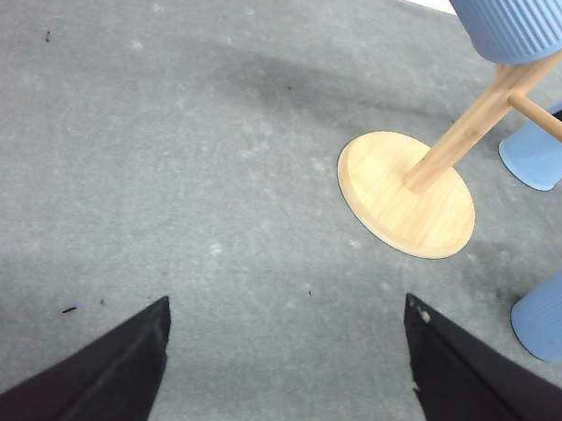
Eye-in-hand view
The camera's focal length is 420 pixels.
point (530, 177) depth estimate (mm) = 511
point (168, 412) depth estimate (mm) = 251
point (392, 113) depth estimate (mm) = 507
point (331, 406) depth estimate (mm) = 284
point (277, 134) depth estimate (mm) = 419
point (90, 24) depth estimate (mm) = 418
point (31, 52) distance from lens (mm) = 373
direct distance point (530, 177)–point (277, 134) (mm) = 325
